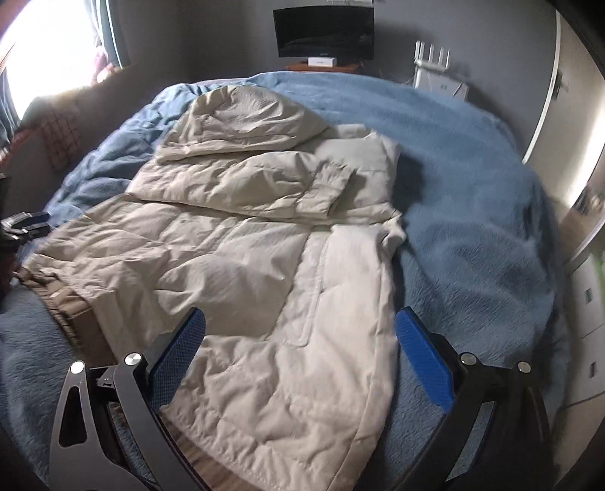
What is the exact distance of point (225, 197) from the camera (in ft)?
1.10

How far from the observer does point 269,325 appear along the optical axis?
209 mm

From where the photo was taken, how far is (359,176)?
34.8 centimetres

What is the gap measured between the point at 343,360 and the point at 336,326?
35 millimetres

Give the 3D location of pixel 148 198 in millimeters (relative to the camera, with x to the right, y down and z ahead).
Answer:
(-294, -92, 370)

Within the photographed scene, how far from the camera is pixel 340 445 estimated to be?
0.10 m

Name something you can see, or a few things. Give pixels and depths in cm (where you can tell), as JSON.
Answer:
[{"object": "blue blanket", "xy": [472, 188], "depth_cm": 33.7}, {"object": "bright window", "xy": [49, 49]}]

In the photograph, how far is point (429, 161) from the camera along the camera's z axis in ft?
1.36

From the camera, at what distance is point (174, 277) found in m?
0.20

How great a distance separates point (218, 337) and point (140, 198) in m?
0.36

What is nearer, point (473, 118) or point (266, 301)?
point (266, 301)

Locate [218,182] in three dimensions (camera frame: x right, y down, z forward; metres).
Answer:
(-0.132, -0.101, 0.344)

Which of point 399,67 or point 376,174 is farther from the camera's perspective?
point 399,67

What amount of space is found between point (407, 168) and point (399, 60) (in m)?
1.50

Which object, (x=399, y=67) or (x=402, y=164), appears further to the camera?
(x=399, y=67)

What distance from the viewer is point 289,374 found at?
6.10 inches

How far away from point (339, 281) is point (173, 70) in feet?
8.27

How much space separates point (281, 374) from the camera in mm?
155
